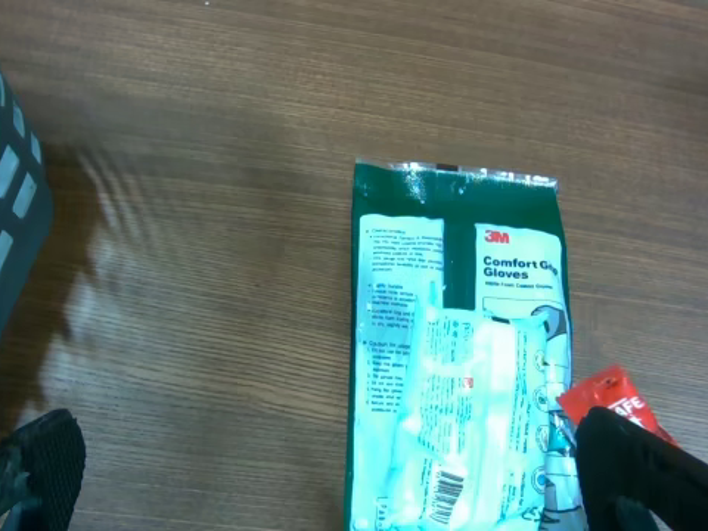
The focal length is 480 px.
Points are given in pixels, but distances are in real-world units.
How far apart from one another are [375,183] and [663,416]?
224 mm

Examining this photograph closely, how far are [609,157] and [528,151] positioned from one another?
0.203ft

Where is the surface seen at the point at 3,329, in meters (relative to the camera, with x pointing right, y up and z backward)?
(-0.190, -0.035, -0.250)

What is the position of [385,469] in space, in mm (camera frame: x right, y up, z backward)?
(15, -100, -234)

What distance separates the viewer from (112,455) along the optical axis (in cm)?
23.9

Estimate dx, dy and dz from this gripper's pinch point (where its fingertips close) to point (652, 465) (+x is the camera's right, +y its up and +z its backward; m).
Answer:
(0.049, 0.005, 0.024)

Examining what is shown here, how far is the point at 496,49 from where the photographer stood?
0.369m

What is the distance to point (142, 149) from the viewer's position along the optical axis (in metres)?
0.297

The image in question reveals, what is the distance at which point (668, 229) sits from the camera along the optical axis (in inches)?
13.26

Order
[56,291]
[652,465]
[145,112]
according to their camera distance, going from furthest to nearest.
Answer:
1. [145,112]
2. [56,291]
3. [652,465]

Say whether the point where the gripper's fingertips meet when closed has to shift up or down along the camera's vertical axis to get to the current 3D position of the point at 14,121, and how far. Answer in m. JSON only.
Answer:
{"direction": "up", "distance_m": 0.098}

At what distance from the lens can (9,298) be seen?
24.2cm

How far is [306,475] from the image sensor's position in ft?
0.821

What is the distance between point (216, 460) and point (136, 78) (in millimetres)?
248

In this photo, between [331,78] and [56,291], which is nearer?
[56,291]

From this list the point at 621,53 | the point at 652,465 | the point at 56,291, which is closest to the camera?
the point at 652,465

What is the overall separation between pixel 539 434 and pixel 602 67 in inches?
11.41

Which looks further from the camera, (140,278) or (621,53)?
(621,53)

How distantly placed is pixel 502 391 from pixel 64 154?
0.295 meters

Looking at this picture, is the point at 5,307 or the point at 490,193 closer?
the point at 5,307

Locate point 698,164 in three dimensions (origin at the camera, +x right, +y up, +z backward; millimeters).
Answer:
(253, 74, -360)

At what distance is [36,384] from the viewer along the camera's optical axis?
0.244 m

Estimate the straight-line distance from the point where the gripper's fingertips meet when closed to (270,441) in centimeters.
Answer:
17.4

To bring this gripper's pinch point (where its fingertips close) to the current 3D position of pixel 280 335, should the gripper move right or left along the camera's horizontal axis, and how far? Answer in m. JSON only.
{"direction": "left", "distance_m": 0.037}

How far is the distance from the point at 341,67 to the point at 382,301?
17.8 centimetres

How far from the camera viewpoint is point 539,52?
0.374m

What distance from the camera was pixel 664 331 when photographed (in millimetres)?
310
